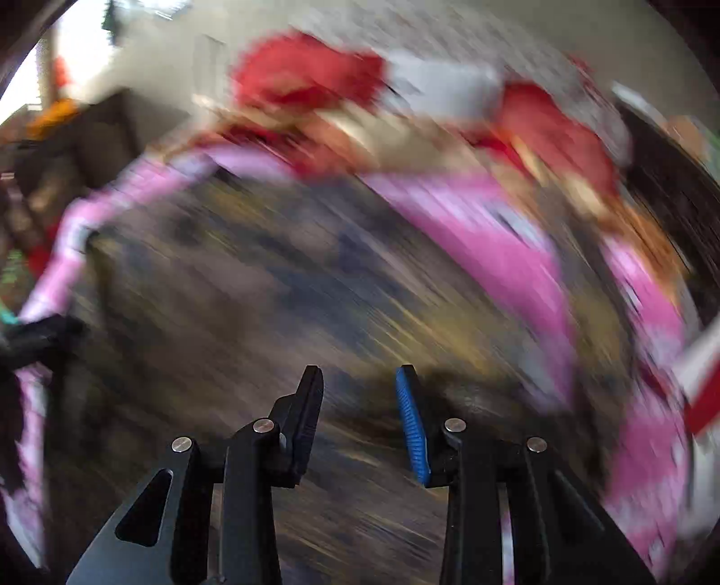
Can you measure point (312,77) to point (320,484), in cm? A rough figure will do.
69
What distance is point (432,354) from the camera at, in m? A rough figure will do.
0.15
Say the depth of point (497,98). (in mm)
499
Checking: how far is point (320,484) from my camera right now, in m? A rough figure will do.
0.12
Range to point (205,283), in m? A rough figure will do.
0.17
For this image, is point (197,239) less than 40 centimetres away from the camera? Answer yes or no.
yes
